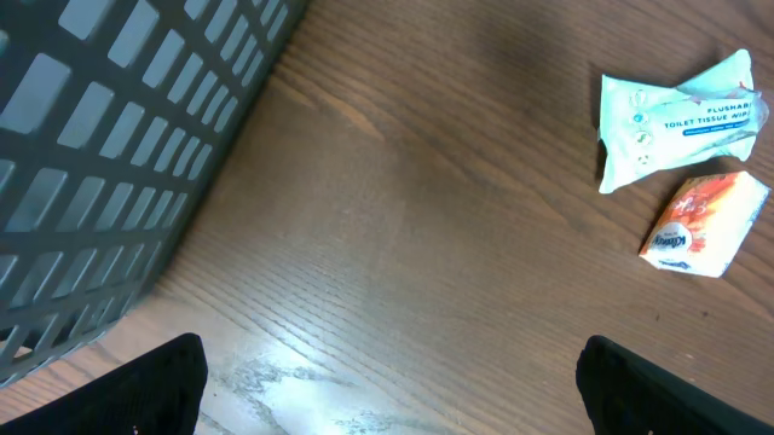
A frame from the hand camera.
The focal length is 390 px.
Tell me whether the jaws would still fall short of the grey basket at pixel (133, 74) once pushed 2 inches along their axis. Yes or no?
Yes.
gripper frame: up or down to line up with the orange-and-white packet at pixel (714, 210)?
It's down in the gripper's frame.
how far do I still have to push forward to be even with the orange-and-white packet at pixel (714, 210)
About 17.1 centimetres, forward only.
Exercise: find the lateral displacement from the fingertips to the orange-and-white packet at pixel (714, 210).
I'd say 22.2 centimetres right.
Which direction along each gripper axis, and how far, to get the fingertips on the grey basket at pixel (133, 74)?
Shift 10.7 centimetres left, 5.5 centimetres up and 10.1 centimetres forward.
